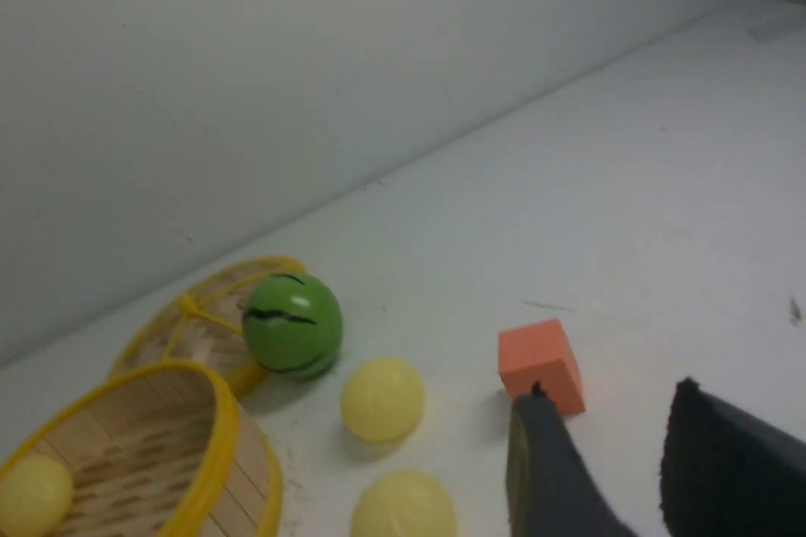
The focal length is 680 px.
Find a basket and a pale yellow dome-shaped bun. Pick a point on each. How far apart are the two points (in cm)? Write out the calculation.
Basket: at (157, 442), depth ≈ 49.1 cm
Pale yellow dome-shaped bun: at (406, 508), depth ≈ 31.7 cm
Gap across the image ≈ 16.4 cm
Depth gap = 49.1 − 31.7 = 17.4 cm
Distance = √(gap across the image² + depth gap²) = √(16.4² + 17.4²) = 23.9 cm
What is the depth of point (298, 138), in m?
0.762
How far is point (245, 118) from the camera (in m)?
0.747
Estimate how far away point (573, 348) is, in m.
0.404
